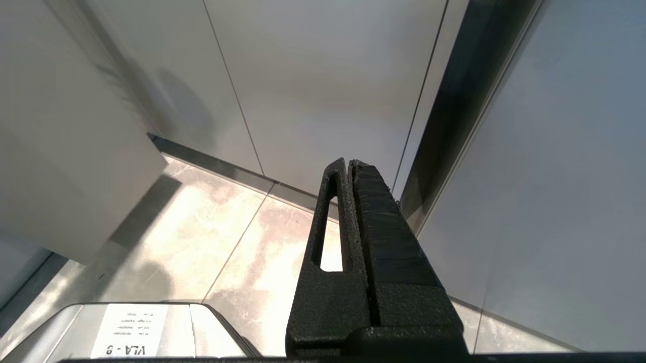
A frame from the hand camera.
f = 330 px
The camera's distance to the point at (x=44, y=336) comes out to 53.0 cm.
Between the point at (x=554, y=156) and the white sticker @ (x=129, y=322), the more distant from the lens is the white sticker @ (x=129, y=322).
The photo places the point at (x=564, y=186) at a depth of 31.6 cm.
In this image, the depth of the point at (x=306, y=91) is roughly 50.3 cm.
